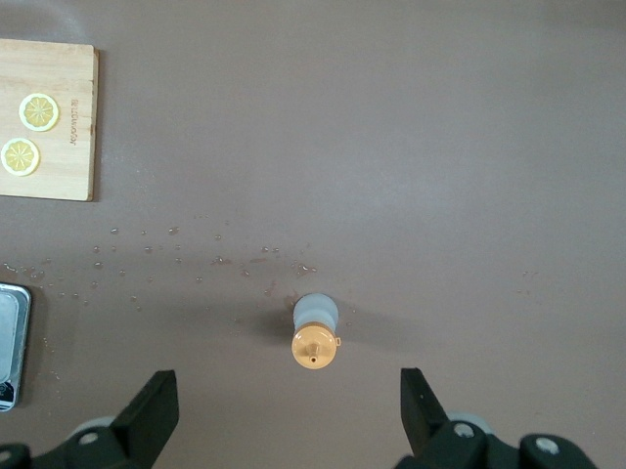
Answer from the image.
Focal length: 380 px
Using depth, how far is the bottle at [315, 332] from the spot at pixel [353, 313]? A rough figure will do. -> approximately 17 cm
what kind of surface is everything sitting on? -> it's a plain, smooth grey-brown surface with some drops of liquid on it.
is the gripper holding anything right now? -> no, nothing
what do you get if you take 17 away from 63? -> 63 minus 17 is 46.
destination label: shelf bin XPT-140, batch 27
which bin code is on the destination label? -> XPT-140
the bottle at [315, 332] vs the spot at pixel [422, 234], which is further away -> the spot at pixel [422, 234]
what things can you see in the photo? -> there's a wooden board with two citrus slices on it, a small bottle with an orange-yellow cap, part of a metal-edged tray or container, some liquid drops and the black gripper fingers.
